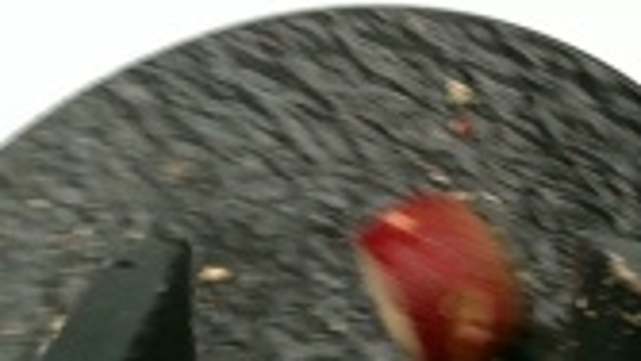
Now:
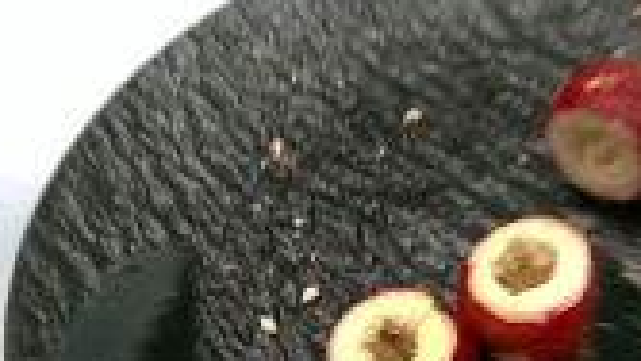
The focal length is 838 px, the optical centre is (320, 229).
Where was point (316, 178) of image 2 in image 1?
out of view
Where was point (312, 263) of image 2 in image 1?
out of view
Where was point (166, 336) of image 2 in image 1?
on the gripper
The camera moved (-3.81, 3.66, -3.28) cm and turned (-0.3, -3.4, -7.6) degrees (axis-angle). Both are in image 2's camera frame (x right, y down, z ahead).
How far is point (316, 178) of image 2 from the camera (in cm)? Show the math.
Same point in image 1: out of view, so can't triangulate
Estimated depth ≈ 22.3 cm
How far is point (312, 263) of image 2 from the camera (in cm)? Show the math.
Same point in image 1: out of view, so can't triangulate
Estimated depth ≈ 20.5 cm
